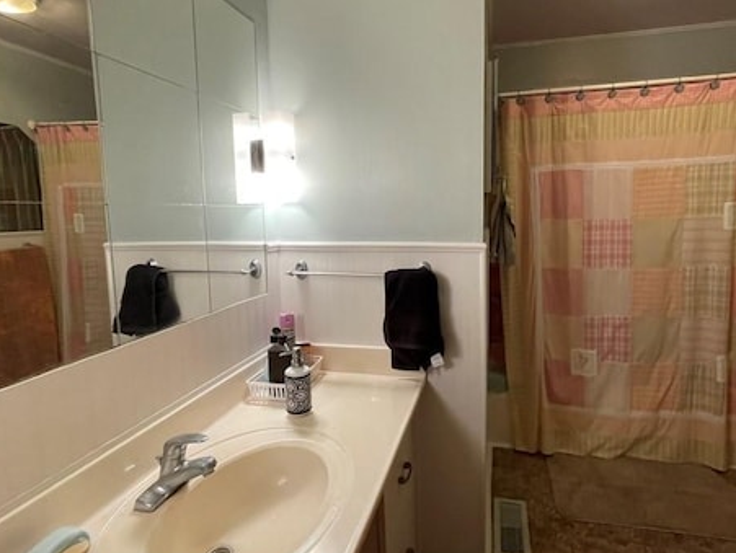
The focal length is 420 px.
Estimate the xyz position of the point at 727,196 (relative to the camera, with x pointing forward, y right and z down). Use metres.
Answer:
(1.86, 1.72, -0.38)

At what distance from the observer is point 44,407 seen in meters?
0.83

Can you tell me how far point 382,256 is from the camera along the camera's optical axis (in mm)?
1454

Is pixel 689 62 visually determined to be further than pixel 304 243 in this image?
Yes

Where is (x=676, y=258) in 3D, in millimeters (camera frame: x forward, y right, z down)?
(1979, 1546, -93)

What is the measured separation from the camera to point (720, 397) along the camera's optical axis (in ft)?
6.59

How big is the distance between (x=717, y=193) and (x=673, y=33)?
1329 millimetres

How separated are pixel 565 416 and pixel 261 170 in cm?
199

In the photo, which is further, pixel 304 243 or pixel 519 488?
pixel 519 488

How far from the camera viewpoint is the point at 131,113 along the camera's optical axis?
103 cm

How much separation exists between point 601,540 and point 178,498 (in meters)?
1.66

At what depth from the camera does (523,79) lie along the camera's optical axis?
9.17 ft

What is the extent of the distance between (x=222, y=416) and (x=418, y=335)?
637 millimetres

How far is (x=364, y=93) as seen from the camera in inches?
54.7

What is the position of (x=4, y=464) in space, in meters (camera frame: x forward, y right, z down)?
(0.77, -0.61, 0.31)

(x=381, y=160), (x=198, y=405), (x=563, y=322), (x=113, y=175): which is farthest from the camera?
(x=563, y=322)

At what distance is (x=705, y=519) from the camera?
1752 mm

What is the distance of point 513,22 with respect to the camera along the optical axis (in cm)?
246

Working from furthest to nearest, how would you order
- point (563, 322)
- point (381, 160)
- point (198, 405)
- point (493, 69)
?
point (563, 322) → point (493, 69) → point (381, 160) → point (198, 405)

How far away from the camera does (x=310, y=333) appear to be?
159 cm

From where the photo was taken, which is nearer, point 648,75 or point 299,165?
point 299,165

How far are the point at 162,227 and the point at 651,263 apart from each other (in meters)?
2.16

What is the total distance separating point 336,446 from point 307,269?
2.17 feet
